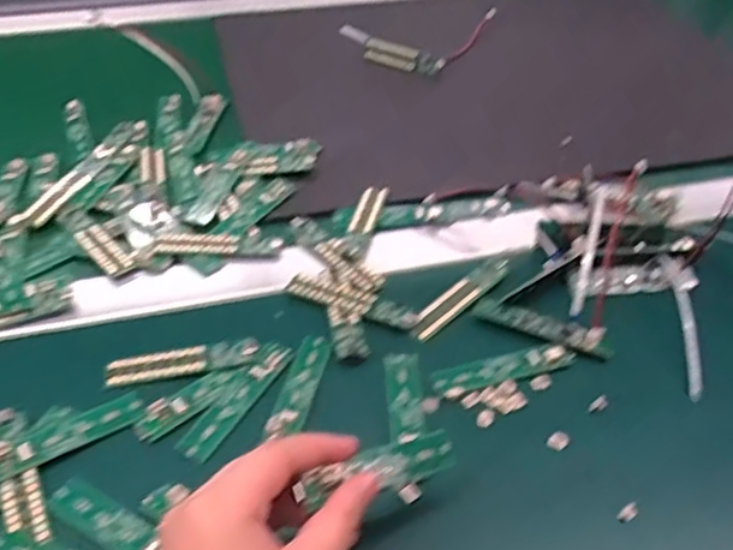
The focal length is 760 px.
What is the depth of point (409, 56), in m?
0.698
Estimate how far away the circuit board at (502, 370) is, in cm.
43.4
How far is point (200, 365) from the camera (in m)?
0.426
